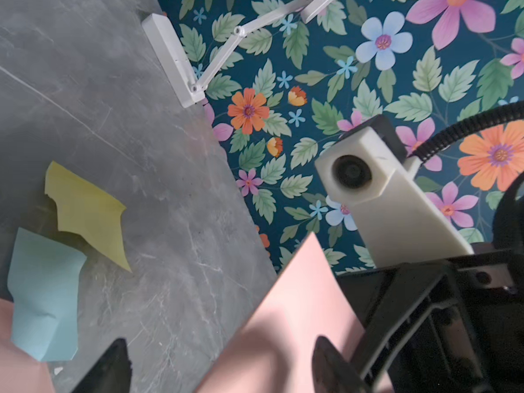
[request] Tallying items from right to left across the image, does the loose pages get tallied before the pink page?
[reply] no
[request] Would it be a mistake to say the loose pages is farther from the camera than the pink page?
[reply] no
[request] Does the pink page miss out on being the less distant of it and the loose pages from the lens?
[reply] no
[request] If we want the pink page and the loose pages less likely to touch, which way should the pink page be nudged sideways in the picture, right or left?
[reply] right
